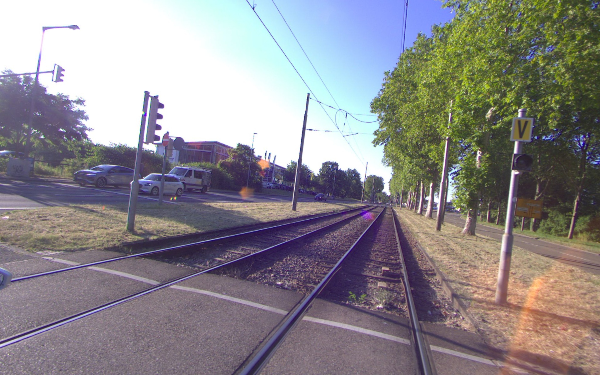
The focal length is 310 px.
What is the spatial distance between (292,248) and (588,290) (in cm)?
752

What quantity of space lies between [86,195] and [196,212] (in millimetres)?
7667

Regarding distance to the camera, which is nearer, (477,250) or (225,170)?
(477,250)

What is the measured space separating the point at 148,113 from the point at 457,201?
1590 centimetres

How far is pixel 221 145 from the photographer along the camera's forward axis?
74.3m

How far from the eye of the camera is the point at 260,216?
16.1 metres

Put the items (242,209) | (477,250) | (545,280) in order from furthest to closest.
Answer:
(242,209)
(477,250)
(545,280)

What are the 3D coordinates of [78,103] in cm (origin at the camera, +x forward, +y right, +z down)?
(2476, -1788, -710)

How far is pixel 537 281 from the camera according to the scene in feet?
25.8

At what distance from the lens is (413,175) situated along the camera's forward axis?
123 feet

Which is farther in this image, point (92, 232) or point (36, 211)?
point (36, 211)

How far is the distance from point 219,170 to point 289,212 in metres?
29.6

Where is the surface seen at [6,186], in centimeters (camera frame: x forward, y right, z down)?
(1610, -1538, -49)

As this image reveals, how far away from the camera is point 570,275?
9481mm

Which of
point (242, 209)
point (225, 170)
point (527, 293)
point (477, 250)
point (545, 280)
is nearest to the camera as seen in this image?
point (527, 293)

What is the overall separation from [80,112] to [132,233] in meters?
26.0

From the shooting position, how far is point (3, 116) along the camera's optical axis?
2074 centimetres

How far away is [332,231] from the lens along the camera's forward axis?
1554 centimetres

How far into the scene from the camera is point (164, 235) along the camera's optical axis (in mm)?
8003

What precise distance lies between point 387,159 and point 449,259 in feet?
229

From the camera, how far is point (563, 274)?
957cm

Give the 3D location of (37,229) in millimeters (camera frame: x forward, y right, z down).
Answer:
(6554, -5620, 678)

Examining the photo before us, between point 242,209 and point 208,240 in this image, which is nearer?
point 208,240
